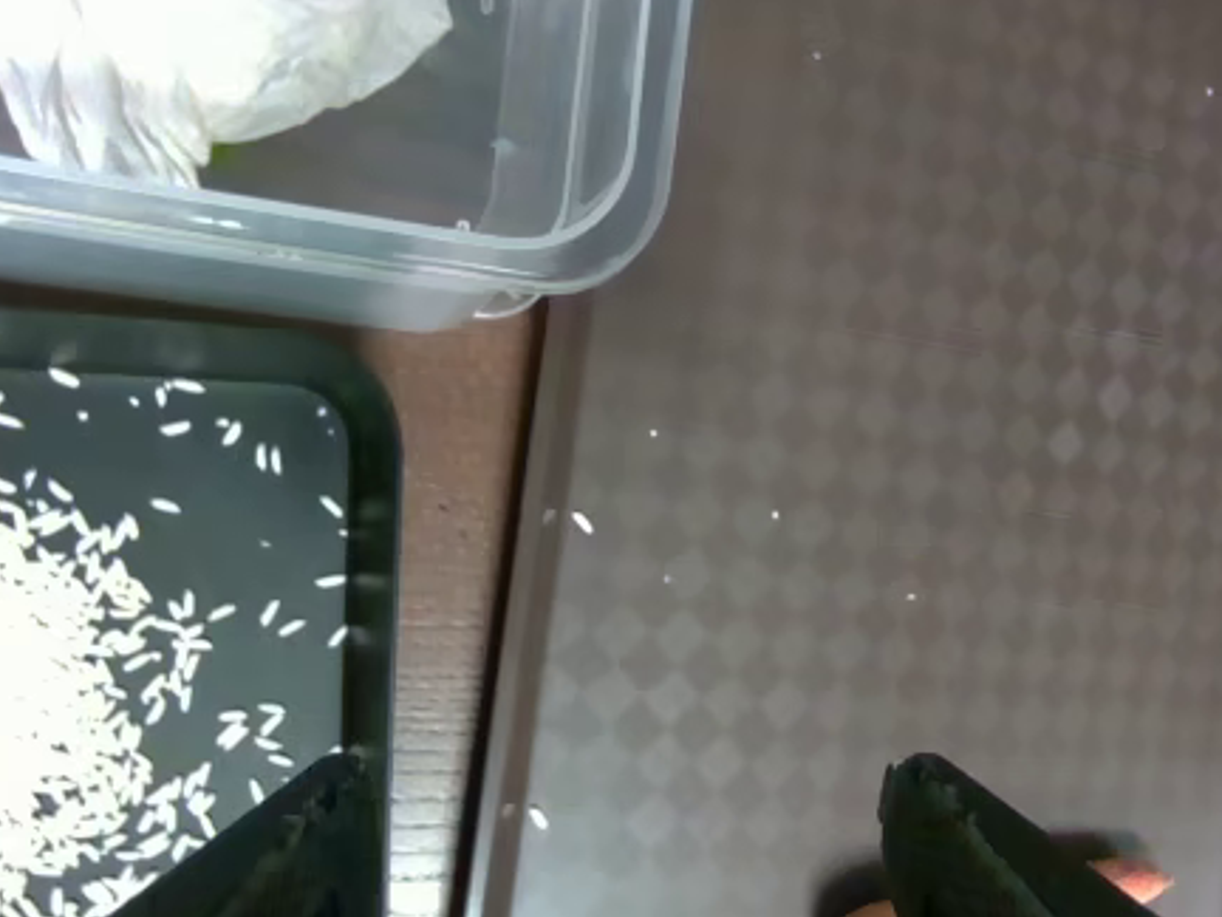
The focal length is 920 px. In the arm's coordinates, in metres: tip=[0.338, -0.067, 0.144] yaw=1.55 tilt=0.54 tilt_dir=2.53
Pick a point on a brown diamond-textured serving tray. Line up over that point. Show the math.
Brown diamond-textured serving tray: pixel (963, 400)
Spot straight below the gripper: (435, 597)
Error right in the picture ≈ 0.160 m
Error up in the picture ≈ 0.055 m
Picture right, in the arm's axes = (cos(yaw), sin(yaw)) = (cos(1.55), sin(1.55)) = (0.021, 1.000)
Picture up, in the arm's axes = (-sin(yaw), cos(yaw)) = (-1.000, 0.021)
Move = error right × picture right + error up × picture up = 0.160 × (0.021, 1.000) + 0.055 × (-1.000, 0.021) = (-0.052, 0.161) m
New position = tip + move = (0.338, -0.067) + (-0.052, 0.161) = (0.286, 0.094) m
Distance to move = √((-0.052)² + 0.161²) = 0.169 m
Lined up before moving (within 0.02 m)? 0.169 ≥ 0.02, so no
